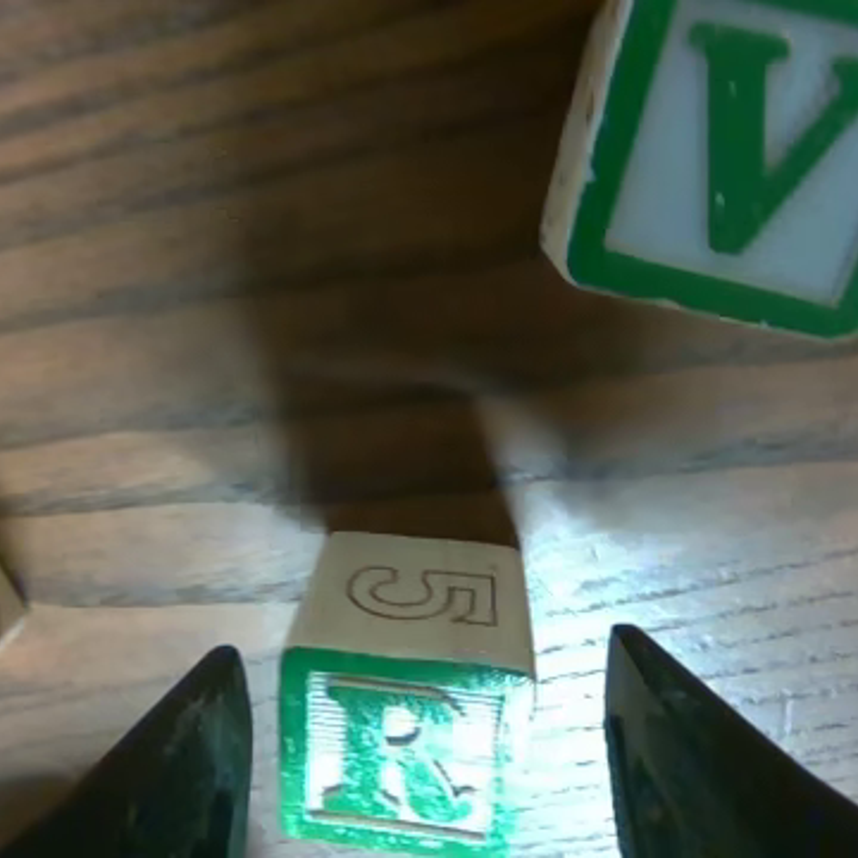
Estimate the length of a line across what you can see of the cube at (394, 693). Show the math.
Actual size ≈ 2.9 cm
Edges: (282, 684), (529, 705)
Apparent size = √((529 − 282)² + (705 − 684)²) = 248 px
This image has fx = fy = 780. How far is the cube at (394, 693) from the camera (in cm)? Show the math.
Distance = focal length × actual size / apparent size = 780 × 2.9 / 248 = 9.1 cm
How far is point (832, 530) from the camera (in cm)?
11.1
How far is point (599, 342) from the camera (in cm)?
10.5
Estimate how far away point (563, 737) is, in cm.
12.6
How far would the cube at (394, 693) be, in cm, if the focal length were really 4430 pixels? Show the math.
Distance = focal length × actual size / apparent size = 4430 × 2.9 / 248 = 51.8 cm
